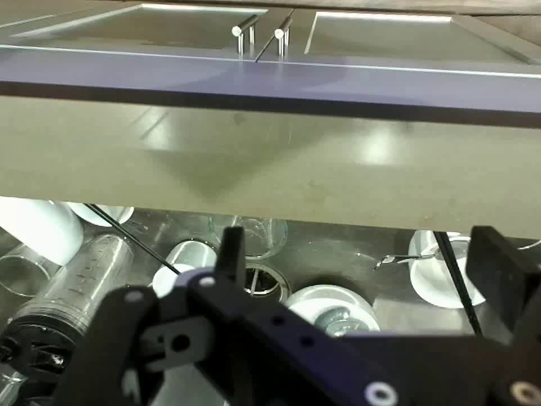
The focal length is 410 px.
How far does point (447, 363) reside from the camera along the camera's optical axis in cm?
8.7

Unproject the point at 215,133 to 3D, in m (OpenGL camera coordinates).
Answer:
(-0.038, 0.047, -0.284)

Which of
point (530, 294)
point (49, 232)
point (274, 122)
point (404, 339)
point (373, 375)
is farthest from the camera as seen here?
point (49, 232)

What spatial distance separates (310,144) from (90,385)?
221 mm

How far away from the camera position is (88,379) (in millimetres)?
83

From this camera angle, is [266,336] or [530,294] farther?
[530,294]

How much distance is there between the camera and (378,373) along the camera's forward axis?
7.4cm

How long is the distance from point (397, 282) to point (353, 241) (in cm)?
9.9

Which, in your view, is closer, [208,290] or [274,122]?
[208,290]

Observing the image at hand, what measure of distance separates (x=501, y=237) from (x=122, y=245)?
1.867 ft

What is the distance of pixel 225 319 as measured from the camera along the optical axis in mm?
98

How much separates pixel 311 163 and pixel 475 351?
20.5 cm

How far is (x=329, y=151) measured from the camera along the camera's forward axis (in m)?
0.28

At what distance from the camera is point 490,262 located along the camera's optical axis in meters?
0.14

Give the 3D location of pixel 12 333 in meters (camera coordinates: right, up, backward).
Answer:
(-0.304, -0.154, -0.495)

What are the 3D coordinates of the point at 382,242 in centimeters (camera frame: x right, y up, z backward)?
(16.3, -5.8, -59.7)

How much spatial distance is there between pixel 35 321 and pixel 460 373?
0.52 m

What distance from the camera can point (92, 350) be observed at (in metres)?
0.09

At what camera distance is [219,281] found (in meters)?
0.12

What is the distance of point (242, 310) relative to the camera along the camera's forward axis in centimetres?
9.8

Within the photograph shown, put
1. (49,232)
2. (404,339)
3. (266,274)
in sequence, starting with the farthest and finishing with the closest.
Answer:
(266,274) > (49,232) > (404,339)

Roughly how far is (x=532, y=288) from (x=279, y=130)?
0.19 m

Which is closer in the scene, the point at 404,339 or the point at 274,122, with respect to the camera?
the point at 404,339
